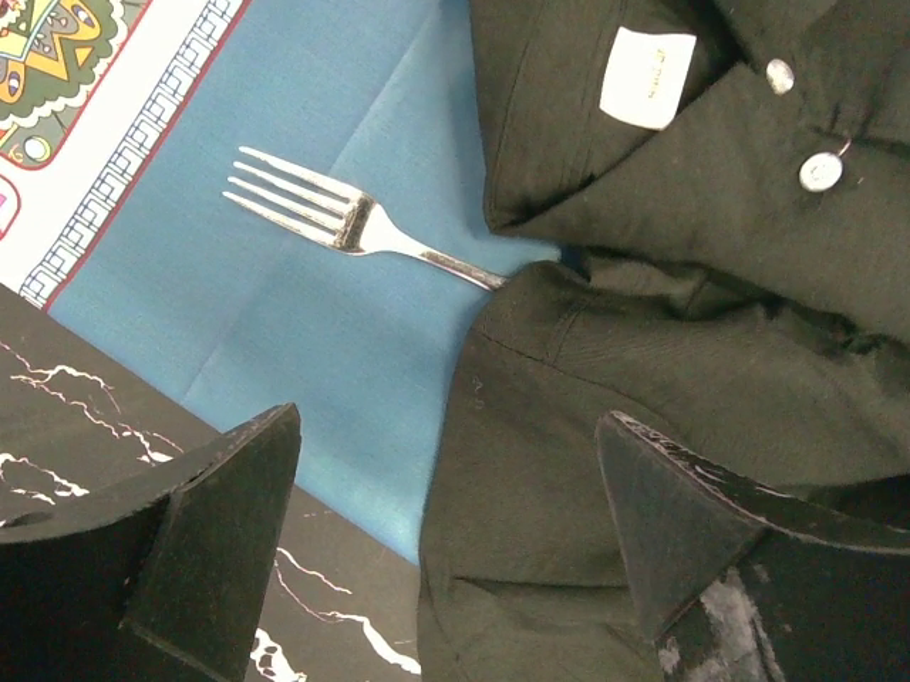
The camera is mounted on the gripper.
**How far away does the fork sit from the point where this was shot?**
23.1 cm

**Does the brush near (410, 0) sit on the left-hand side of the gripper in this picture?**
I don't see the brush anywhere in the frame.

**If the gripper moves 5 cm in the direction it points, is it still short of the blue placemat near (285, 327), or not?**
yes

